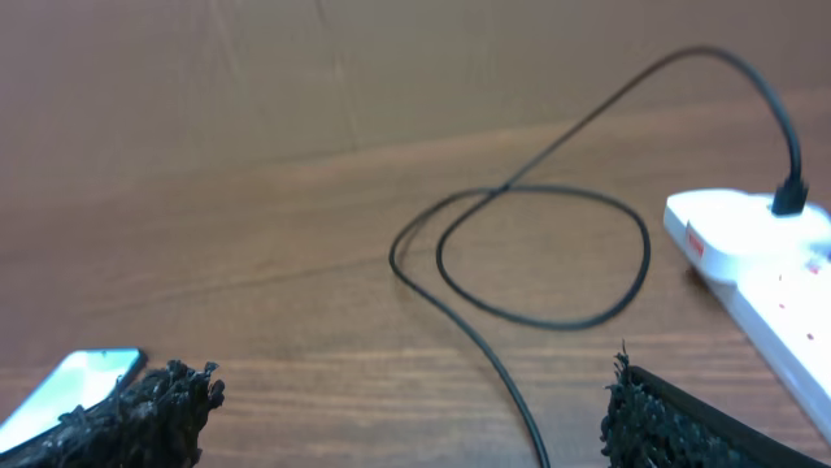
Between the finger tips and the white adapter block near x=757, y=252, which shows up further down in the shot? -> The finger tips.
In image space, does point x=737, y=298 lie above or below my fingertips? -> Above.
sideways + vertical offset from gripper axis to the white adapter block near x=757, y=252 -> Right: 19.9 centimetres, down: 4.0 centimetres.
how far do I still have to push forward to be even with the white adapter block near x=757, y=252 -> 14.4 centimetres.
